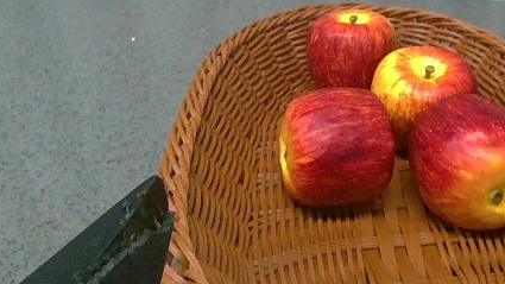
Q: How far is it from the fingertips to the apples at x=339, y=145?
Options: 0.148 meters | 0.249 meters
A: 0.148 meters
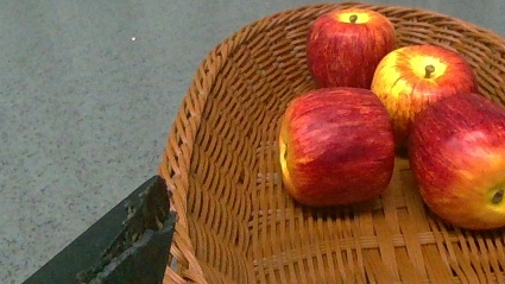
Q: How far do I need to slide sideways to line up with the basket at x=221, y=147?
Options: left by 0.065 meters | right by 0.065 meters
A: left by 0.065 meters
